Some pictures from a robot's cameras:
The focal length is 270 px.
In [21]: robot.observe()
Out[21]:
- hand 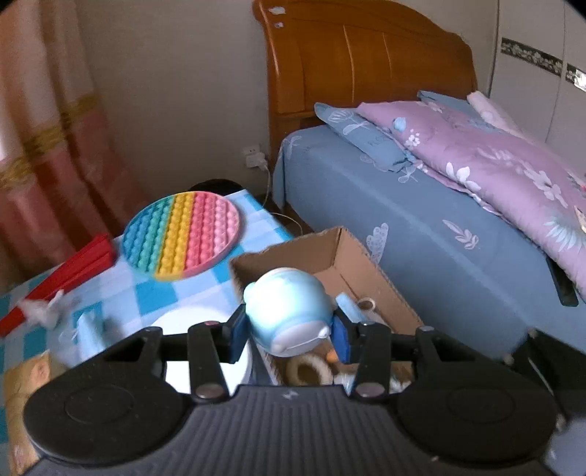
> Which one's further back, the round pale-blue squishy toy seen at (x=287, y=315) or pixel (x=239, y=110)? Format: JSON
{"value": "pixel (x=239, y=110)"}
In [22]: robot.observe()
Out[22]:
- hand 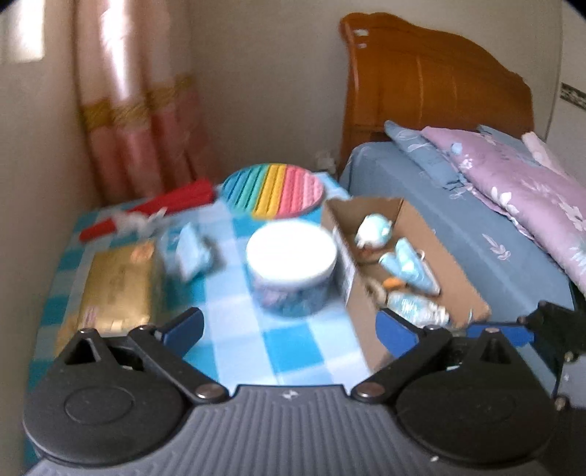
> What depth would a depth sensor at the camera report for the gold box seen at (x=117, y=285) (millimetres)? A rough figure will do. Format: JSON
{"value_mm": 254}
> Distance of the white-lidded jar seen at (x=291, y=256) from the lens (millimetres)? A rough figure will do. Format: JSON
{"value_mm": 287}
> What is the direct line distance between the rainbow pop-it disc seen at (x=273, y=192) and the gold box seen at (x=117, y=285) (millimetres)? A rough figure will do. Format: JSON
{"value_mm": 331}
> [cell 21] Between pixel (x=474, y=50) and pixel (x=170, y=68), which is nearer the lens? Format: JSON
{"value": "pixel (x=170, y=68)"}
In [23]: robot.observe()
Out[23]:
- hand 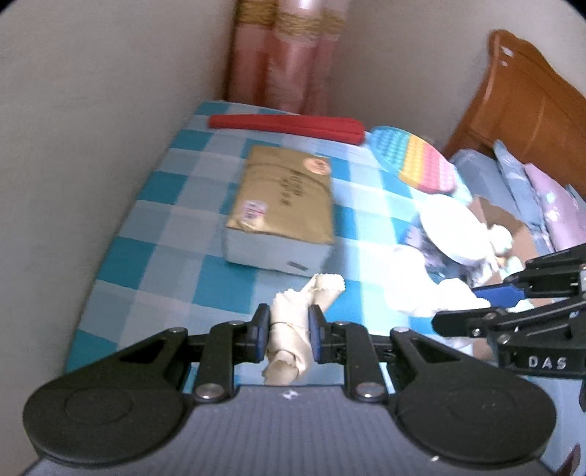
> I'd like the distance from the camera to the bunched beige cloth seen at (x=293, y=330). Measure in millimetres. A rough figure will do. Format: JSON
{"value_mm": 132}
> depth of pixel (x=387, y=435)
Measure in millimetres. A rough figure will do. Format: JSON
{"value_mm": 44}
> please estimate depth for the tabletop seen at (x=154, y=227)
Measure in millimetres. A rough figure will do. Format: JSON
{"value_mm": 275}
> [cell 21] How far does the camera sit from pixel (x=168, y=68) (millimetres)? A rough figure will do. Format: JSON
{"value_mm": 761}
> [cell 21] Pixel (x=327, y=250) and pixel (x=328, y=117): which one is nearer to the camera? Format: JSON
{"value": "pixel (x=327, y=250)"}
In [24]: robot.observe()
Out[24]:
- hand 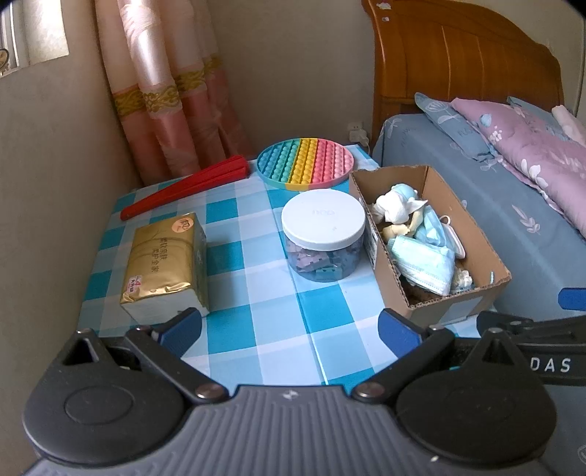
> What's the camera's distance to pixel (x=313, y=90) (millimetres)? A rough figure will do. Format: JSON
{"value_mm": 1075}
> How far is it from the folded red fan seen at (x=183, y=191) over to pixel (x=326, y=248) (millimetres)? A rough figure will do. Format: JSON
{"value_mm": 333}
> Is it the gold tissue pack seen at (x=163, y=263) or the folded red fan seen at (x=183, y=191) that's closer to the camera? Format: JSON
{"value": "gold tissue pack"}
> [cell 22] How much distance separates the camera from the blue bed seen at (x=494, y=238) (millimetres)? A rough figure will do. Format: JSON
{"value_mm": 622}
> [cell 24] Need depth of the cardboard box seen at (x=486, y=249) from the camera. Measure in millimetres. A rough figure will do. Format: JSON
{"value_mm": 262}
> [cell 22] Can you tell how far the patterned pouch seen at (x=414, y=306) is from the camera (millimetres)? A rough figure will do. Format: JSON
{"value_mm": 284}
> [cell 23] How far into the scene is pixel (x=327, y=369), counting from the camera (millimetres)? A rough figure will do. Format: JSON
{"value_mm": 222}
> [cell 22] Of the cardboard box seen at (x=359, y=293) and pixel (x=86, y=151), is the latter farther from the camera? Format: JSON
{"value": true}
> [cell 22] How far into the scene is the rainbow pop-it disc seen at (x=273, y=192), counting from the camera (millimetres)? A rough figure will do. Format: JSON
{"value_mm": 507}
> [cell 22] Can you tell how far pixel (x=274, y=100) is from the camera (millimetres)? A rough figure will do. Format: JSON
{"value_mm": 1064}
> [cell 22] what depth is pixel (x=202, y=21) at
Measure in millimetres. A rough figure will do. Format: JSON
{"value_mm": 743}
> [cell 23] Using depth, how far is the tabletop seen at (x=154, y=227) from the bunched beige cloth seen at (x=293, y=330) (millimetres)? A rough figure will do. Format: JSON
{"value_mm": 218}
